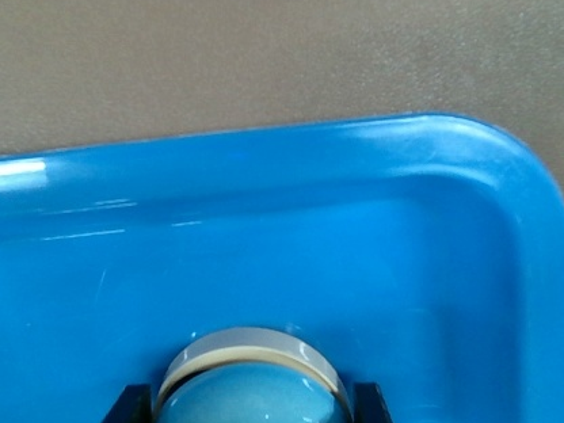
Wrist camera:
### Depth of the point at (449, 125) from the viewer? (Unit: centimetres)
12 cm

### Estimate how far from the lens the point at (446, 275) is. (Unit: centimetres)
15 cm

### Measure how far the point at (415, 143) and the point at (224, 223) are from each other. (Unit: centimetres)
6 cm

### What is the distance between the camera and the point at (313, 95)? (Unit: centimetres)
15 cm

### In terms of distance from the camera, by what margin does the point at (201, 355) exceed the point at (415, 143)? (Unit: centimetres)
3 cm

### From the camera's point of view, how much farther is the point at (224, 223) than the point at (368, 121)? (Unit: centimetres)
3 cm

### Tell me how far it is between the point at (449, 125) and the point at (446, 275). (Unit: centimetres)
5 cm

